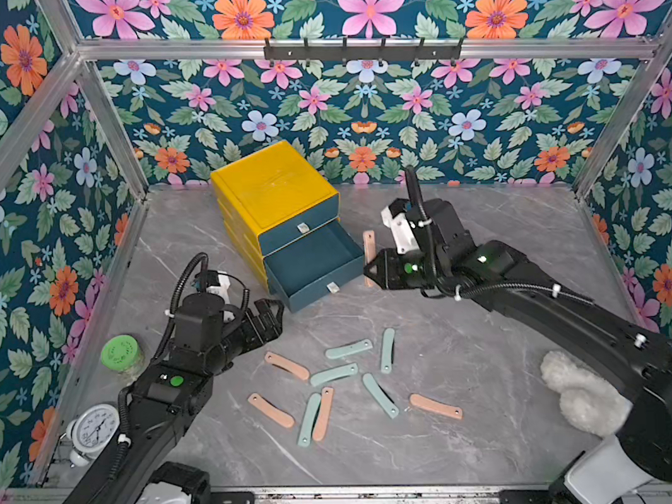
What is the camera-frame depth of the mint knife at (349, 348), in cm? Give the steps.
Opposite edges: (326, 354), (372, 343)
True span ~ 9.6 cm
Span in pixels = sqrt((372 - 326)**2 + (354 - 343)**2) = 47 px
Focal length ~ 460 px
Distance = focal length * true span / span in pixels = 460 * 9.6 / 47 = 94.0 cm
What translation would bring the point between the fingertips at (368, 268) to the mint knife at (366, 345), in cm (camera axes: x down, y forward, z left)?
16.7, 12.3, -0.4
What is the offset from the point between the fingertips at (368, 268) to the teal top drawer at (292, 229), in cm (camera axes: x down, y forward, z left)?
-6.9, 7.0, 14.1
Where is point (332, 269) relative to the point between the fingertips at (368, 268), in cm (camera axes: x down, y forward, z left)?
0.8, 7.2, 6.3
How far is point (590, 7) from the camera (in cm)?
90.0
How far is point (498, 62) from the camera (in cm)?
99.5
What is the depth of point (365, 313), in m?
1.00
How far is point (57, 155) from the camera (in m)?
0.93
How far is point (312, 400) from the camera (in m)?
0.87
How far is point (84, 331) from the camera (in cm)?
101.5
